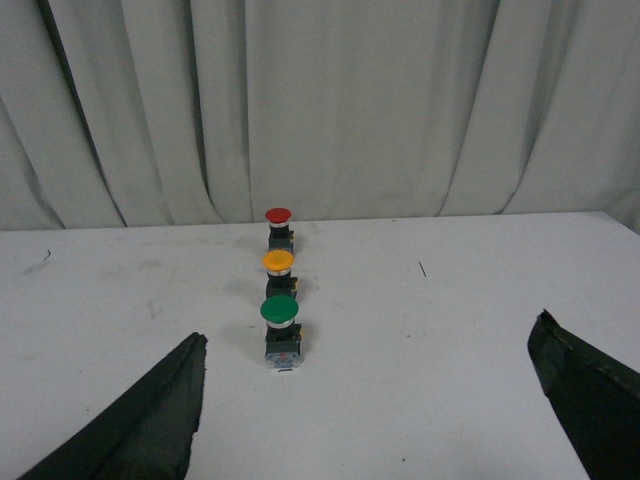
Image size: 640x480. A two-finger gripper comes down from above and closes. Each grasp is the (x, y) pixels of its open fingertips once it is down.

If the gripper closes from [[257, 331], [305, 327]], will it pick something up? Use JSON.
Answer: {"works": true}

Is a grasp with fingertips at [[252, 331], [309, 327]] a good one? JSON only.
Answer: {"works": true}

